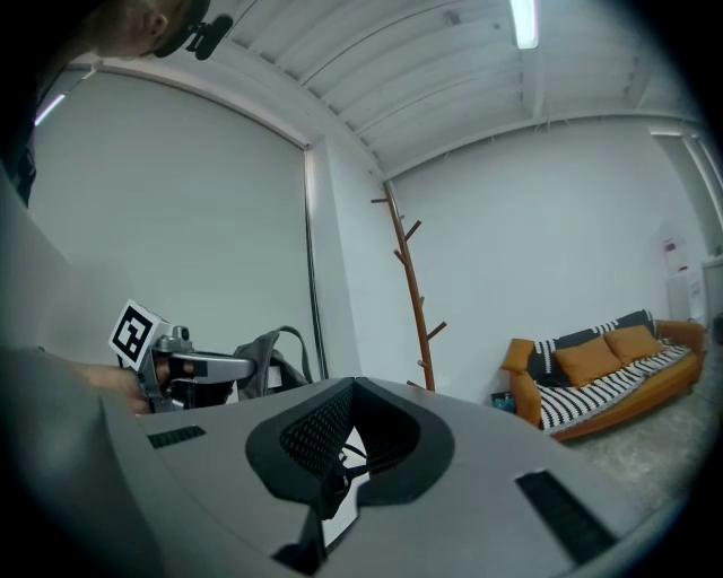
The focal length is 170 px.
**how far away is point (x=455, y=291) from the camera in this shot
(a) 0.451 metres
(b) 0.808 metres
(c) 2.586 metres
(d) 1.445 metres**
(d) 1.445 metres

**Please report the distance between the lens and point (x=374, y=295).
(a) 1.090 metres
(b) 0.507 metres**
(a) 1.090 metres

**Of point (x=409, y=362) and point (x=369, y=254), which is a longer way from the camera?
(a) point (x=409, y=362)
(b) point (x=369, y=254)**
(a) point (x=409, y=362)

